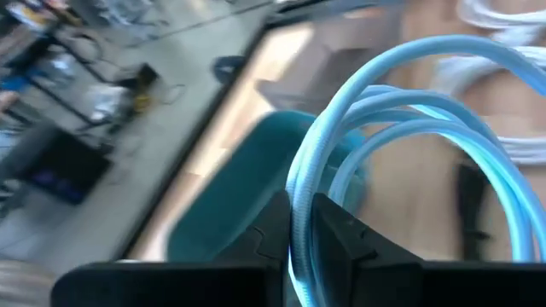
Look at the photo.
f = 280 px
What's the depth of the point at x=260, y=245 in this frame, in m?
Estimated at 0.066 m.

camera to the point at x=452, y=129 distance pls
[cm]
It's 12.6 cm away.

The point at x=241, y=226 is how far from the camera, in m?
About 0.337 m.

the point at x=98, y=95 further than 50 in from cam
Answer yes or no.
Yes

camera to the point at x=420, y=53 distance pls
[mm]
The depth is 103 mm.

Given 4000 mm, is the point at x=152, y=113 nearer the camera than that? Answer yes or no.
Yes

